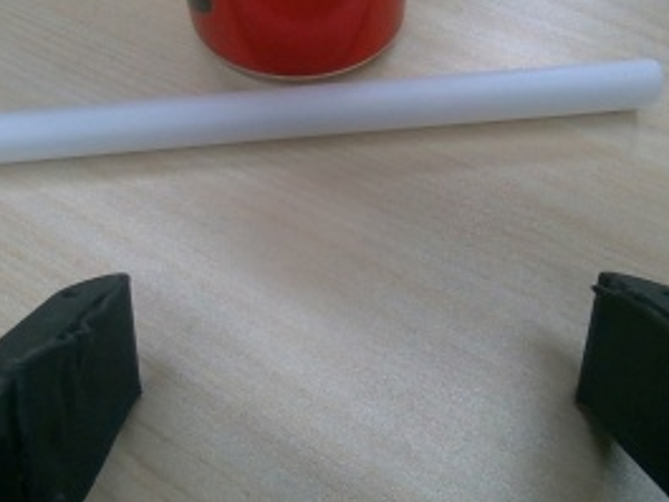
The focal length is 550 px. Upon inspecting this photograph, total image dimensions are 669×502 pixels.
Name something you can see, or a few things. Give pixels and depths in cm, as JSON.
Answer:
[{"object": "red can", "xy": [299, 16], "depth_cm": 12.3}]

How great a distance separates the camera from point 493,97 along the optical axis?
12.8 cm

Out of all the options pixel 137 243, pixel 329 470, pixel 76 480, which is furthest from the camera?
pixel 137 243

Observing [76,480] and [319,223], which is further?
[319,223]

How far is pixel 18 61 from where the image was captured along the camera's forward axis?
0.141m

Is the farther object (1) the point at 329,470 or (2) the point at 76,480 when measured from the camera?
(1) the point at 329,470

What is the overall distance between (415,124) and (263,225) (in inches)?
1.66

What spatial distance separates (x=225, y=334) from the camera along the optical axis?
0.107m

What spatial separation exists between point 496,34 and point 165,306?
11.3 cm

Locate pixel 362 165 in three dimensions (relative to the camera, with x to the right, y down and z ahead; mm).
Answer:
(6, -20, 128)

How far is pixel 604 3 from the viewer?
160 millimetres

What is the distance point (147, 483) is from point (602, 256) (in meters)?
0.100

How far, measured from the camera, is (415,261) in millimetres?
116

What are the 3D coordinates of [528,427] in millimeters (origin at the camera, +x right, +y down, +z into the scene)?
(35, 32, 100)

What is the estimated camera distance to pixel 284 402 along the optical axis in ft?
0.330

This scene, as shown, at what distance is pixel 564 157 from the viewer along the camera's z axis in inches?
5.17

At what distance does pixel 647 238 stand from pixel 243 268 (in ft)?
0.285

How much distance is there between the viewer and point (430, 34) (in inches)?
5.93
